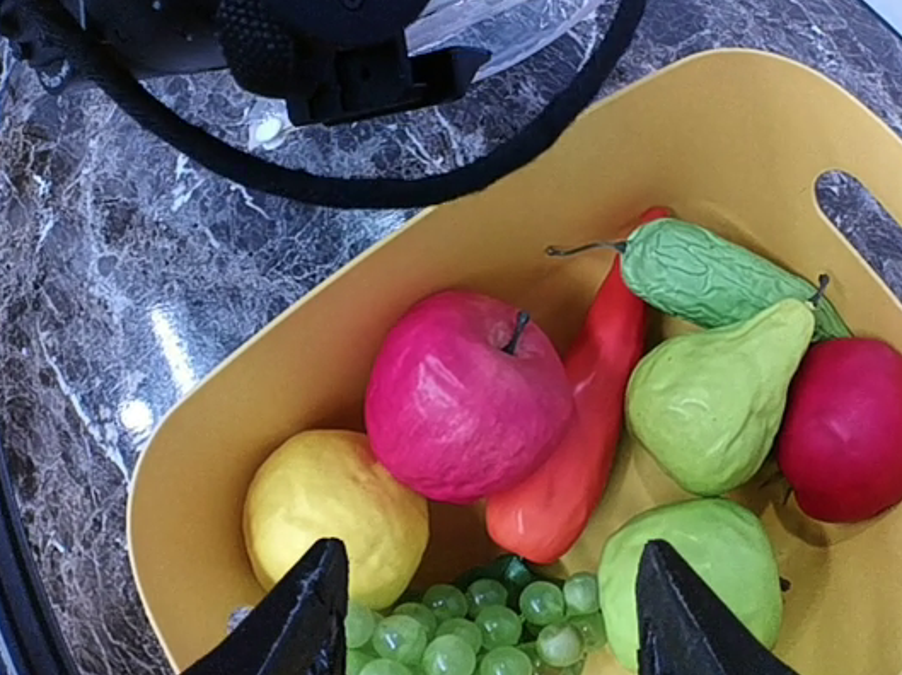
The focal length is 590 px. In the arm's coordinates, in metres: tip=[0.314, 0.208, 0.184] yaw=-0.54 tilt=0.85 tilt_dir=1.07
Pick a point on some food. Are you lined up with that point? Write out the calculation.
Food: at (856, 438)
Where the gripper would land, going straight down: (510, 536)
Gap right in the image ≈ 0.138 m
Gap up in the image ≈ 0.027 m
Image right, in the arm's axes = (cos(yaw), sin(yaw)) = (cos(-0.54), sin(-0.54)) = (0.858, -0.514)
Image up, in the arm's axes = (-sin(yaw), cos(yaw)) = (0.514, 0.858)
Move = gap right × image right + gap up × image up = 0.138 × (0.858, -0.514) + 0.027 × (0.514, 0.858) = (0.132, -0.048) m
New position = tip + move = (0.314, 0.208) + (0.132, -0.048) = (0.446, 0.160) m
Length of the move = √(0.132² + (-0.048)²) = 0.140 m
Lined up (within 0.02 m)? 0.140 ≥ 0.02, so no
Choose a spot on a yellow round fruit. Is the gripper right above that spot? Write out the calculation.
Yellow round fruit: at (323, 486)
Where the gripper would land, going straight down: (510, 536)
Gap right in the image ≈ -0.065 m
Gap up in the image ≈ 0.017 m
Image right, in the arm's axes = (cos(yaw), sin(yaw)) = (cos(-0.54), sin(-0.54)) = (0.858, -0.514)
Image up, in the arm's axes = (-sin(yaw), cos(yaw)) = (0.514, 0.858)
Move = gap right × image right + gap up × image up = -0.065 × (0.858, -0.514) + 0.017 × (0.514, 0.858) = (-0.047, 0.048) m
New position = tip + move = (0.314, 0.208) + (-0.047, 0.048) = (0.267, 0.256) m
Length of the move = √((-0.047)² + 0.048²) = 0.067 m
Lined up (within 0.02 m)? 0.067 ≥ 0.02, so no
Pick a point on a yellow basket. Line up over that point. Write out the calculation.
Yellow basket: at (728, 137)
Where the gripper would land, going straight down: (510, 536)
Gap right in the image ≈ 0.100 m
Gap up in the image ≈ 0.159 m
Image right, in the arm's axes = (cos(yaw), sin(yaw)) = (cos(-0.54), sin(-0.54)) = (0.858, -0.514)
Image up, in the arm's axes = (-sin(yaw), cos(yaw)) = (0.514, 0.858)
Move = gap right × image right + gap up × image up = 0.100 × (0.858, -0.514) + 0.159 × (0.514, 0.858) = (0.168, 0.085) m
New position = tip + move = (0.314, 0.208) + (0.168, 0.085) = (0.482, 0.293) m
Length of the move = √(0.168² + 0.085²) = 0.188 m
Lined up already (within 0.02 m)? 0.188 ≥ 0.02, so no
